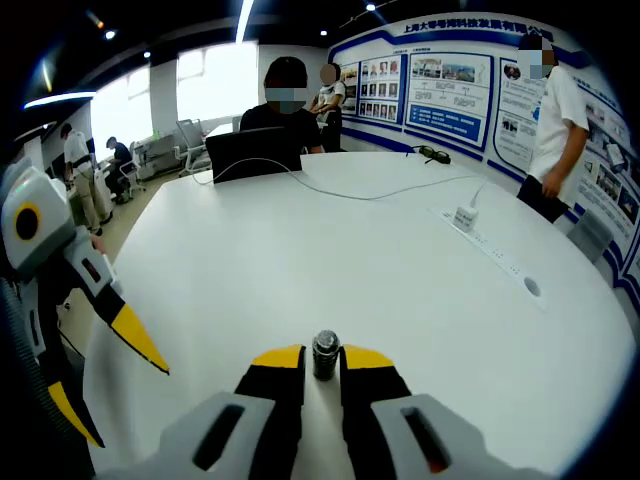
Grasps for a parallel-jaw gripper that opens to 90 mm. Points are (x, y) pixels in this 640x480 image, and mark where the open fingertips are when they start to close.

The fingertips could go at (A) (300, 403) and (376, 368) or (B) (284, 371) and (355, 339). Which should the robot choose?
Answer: B

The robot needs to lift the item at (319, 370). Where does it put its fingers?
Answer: [[296, 358], [352, 362]]

